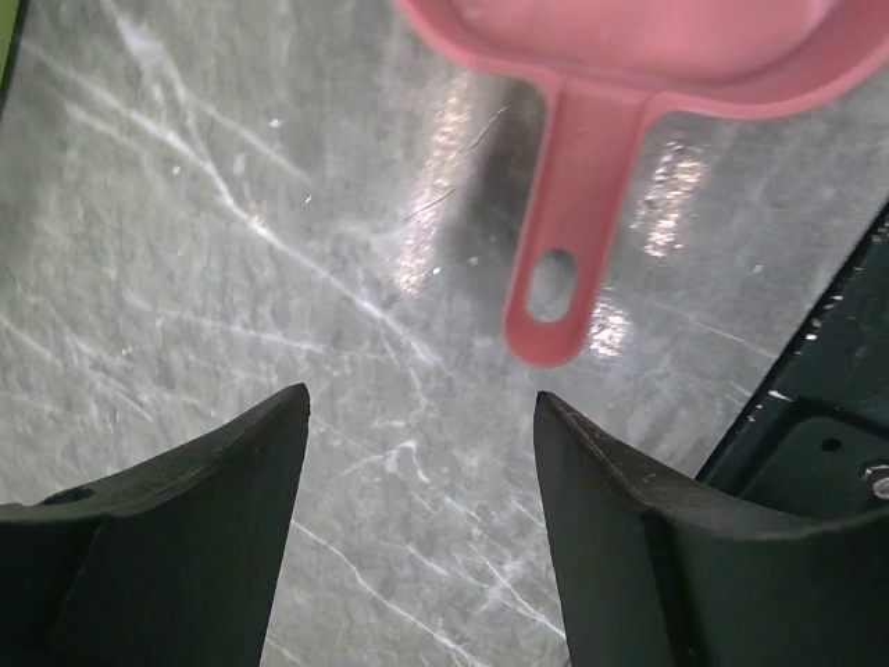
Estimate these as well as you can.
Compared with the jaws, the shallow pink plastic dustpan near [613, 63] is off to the right.
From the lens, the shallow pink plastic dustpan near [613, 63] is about 168 millimetres away.
